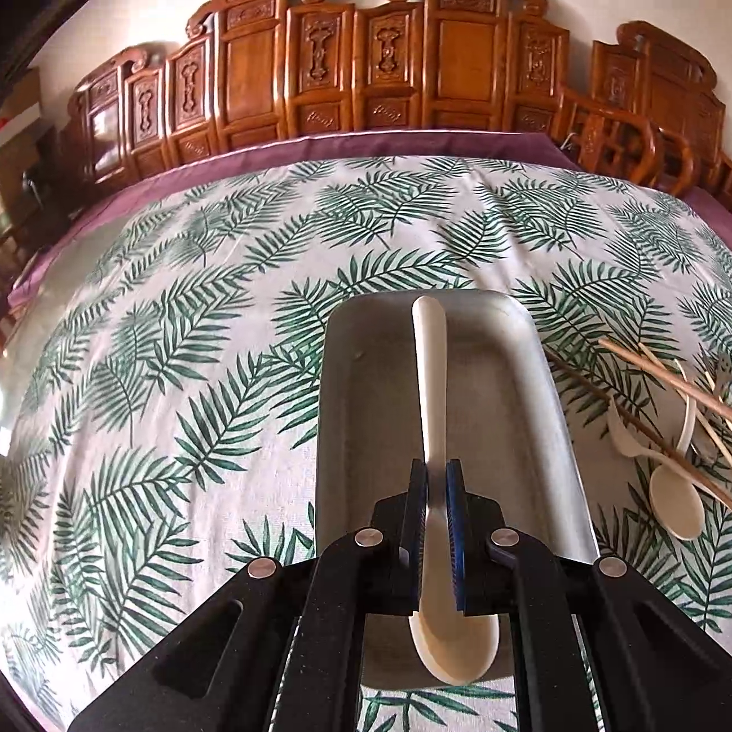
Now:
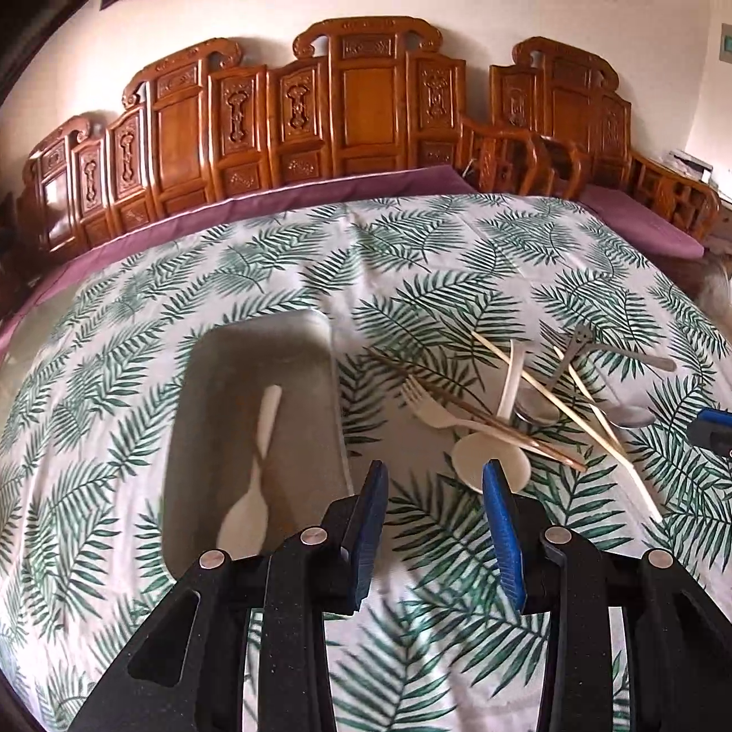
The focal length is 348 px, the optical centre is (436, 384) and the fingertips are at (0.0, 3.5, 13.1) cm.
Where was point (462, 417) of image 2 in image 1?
[646, 445]
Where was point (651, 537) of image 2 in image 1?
out of view
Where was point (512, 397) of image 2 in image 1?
[691, 429]
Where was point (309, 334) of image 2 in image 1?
[486, 323]
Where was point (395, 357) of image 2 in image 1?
[571, 361]
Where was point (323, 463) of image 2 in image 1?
[509, 490]
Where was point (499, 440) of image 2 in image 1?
[676, 475]
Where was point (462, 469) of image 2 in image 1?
[660, 507]
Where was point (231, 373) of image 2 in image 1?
[359, 352]
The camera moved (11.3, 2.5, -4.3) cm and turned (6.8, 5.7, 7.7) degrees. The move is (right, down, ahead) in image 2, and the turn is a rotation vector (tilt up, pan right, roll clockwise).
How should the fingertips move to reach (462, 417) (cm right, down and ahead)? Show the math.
In image 1: (646, 445)
Lens distortion: too large to triangulate
Depth by eye ≈ 27.1 cm
Right of the camera ≈ 2.1 cm
Down from the camera ≈ 2.7 cm
From the fingertips = (right, down, depth) − fingertips = (2.1, 2.7, 27.1) − (0.0, 3.5, 13.1) = (2.1, -0.8, 14.0) cm
Between the fingers? no
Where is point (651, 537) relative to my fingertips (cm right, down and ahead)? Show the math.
In image 1: out of view, so can't triangulate
Depth by eye ≈ 20.7 cm
Right of the camera ≈ 16.3 cm
Down from the camera ≈ 11.6 cm
From the fingertips = (right, down, depth) − fingertips = (16.3, 11.6, 20.7) − (0.0, 3.5, 13.1) = (16.3, 8.1, 7.6) cm
Between the fingers? no
